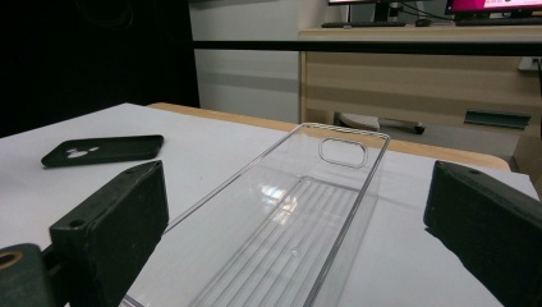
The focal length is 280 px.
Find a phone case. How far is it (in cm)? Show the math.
Position in the image: (102, 150)
Endpoints: (46, 155), (161, 145)
Size in the image = √((161 - 46)² + (155 - 145)²) = 115 px
True size ≈ 17.9 cm
Distance from the camera = focal length × true size / size in the image = 280 × 17.9 / 115 = 43.6 cm
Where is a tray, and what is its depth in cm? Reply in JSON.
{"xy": [307, 211], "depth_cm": 29.2}
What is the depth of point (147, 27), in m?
1.50
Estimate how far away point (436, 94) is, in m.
1.27
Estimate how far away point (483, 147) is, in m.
1.82
